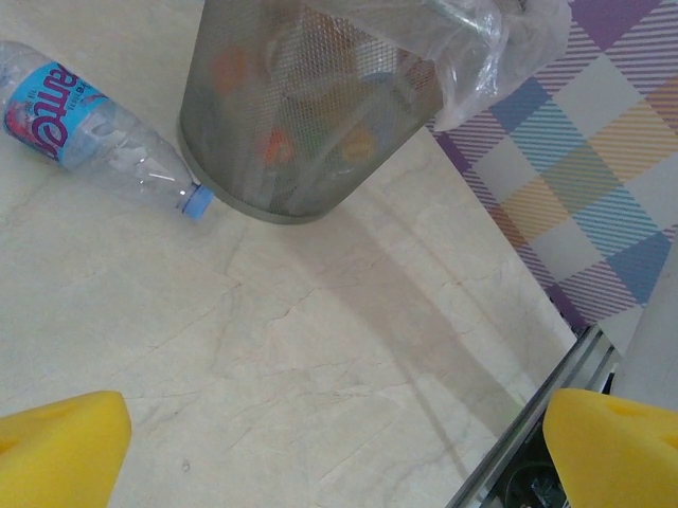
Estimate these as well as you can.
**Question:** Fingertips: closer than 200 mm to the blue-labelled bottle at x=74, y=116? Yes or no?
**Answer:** no

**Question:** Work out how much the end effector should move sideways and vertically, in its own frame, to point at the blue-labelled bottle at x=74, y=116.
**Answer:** 203 mm left; 28 mm up

